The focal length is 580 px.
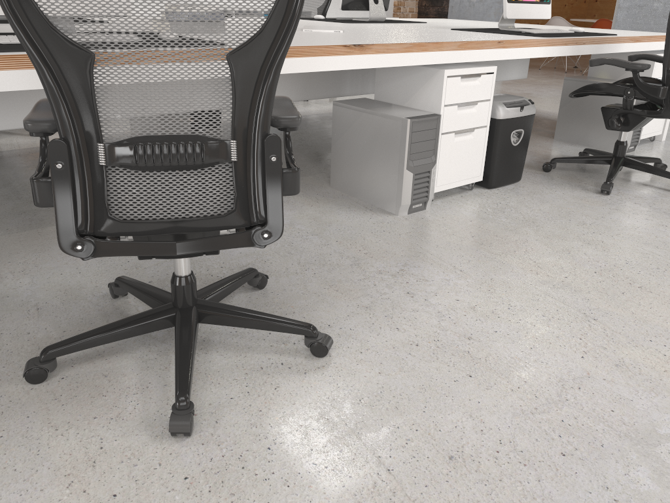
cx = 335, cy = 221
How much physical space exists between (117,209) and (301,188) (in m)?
1.75

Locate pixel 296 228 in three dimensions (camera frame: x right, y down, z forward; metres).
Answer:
(-0.17, 0.03, 2.51)

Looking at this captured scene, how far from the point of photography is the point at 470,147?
292 centimetres

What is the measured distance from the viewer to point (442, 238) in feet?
8.08

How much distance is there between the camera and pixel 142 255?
48.2 inches

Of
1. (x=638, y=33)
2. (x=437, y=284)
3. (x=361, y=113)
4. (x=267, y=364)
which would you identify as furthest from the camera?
(x=638, y=33)

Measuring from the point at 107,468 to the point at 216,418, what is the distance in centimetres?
26

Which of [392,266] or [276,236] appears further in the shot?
[392,266]

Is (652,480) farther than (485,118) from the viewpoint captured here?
No

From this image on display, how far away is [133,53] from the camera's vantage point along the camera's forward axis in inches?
45.4

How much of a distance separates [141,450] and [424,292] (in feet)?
3.50

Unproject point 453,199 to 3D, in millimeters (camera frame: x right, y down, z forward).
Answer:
(604, -115, 2947)

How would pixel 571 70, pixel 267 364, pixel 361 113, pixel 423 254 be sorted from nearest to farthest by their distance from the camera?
pixel 267 364, pixel 423 254, pixel 361 113, pixel 571 70

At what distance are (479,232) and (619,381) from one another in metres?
1.05

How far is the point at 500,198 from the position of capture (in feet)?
9.81

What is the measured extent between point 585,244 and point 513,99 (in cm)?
97

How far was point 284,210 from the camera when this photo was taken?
8.91 feet

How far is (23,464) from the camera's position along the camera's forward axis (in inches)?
48.2

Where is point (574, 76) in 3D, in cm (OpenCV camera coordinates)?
(173, -105, 420)

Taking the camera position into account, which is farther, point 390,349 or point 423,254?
point 423,254

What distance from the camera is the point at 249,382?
1.51m

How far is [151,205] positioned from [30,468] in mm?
604

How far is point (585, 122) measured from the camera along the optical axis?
13.5 feet
